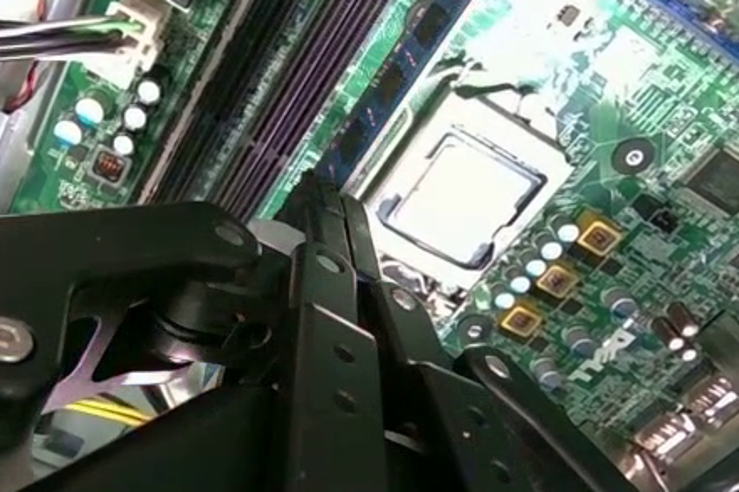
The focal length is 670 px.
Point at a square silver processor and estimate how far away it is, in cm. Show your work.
Location: (471, 175)
Edge pixels: (398, 259), (520, 120)
Size in the image = √((520 - 398)² + (259 - 120)²) = 185 px
True size ≈ 5.5 cm
Distance from the camera = focal length · true size / size in the image = 670 · 5.5 / 185 = 19.9 cm
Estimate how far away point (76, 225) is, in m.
0.10
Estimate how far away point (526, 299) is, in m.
0.22
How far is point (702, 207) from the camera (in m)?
0.20
